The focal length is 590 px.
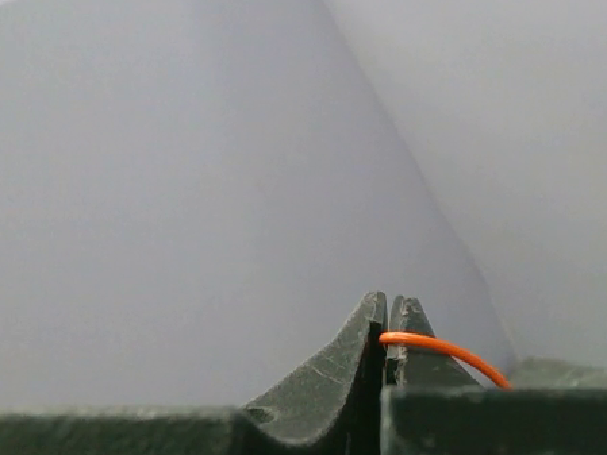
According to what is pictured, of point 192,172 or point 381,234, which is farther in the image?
point 381,234

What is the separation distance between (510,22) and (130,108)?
478 millimetres

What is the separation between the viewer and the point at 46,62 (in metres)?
0.746

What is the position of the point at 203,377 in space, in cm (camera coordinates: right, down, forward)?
(-12.6, 19.6, 79.7)

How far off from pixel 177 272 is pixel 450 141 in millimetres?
435

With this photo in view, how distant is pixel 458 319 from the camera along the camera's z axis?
100.4 cm

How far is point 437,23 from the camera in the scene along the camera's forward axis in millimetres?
764

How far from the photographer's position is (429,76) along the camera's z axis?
833 millimetres

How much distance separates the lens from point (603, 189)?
0.701 m

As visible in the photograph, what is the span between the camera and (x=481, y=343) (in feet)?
3.367

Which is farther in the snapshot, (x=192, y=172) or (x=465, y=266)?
(x=465, y=266)

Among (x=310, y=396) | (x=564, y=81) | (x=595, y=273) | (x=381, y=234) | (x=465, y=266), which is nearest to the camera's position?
(x=310, y=396)

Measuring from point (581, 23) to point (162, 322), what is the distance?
0.612 metres

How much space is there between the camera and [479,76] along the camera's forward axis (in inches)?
29.95

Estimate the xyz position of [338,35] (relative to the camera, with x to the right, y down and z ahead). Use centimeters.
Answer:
(5.7, -29.9, 92.4)

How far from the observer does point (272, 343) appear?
2.765ft

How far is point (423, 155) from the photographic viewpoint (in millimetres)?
950

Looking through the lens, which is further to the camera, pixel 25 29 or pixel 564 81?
pixel 25 29

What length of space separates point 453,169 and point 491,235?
5.11 inches

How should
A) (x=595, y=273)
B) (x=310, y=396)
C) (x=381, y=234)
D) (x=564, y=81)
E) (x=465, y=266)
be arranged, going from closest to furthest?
1. (x=310, y=396)
2. (x=564, y=81)
3. (x=595, y=273)
4. (x=381, y=234)
5. (x=465, y=266)

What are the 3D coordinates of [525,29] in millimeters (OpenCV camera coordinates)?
(261, -237, 662)

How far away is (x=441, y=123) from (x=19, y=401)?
2.112ft

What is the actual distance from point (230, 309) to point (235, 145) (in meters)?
0.225
